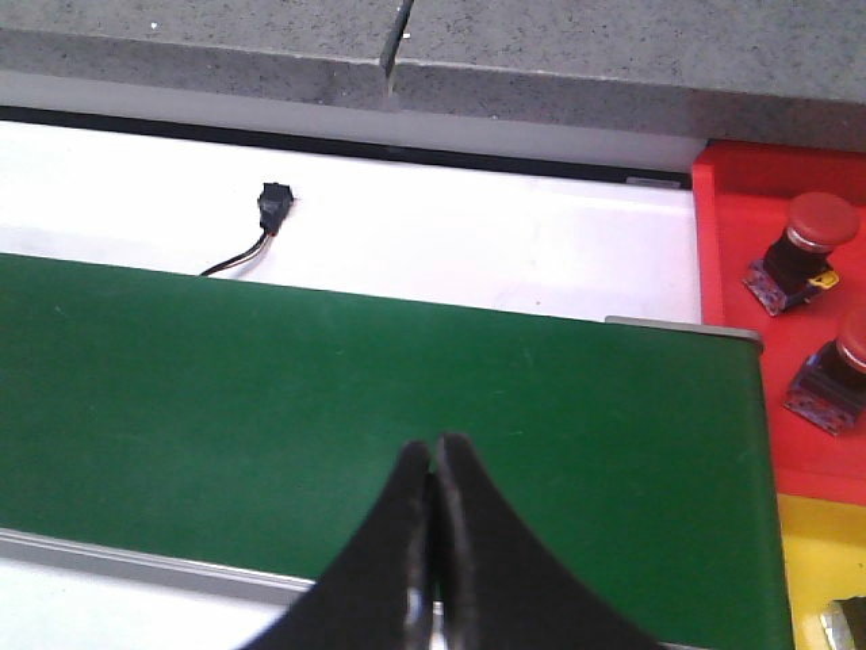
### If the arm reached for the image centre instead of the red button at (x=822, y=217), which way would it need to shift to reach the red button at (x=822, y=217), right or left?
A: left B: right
B

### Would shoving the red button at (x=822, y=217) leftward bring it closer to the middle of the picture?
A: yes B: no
A

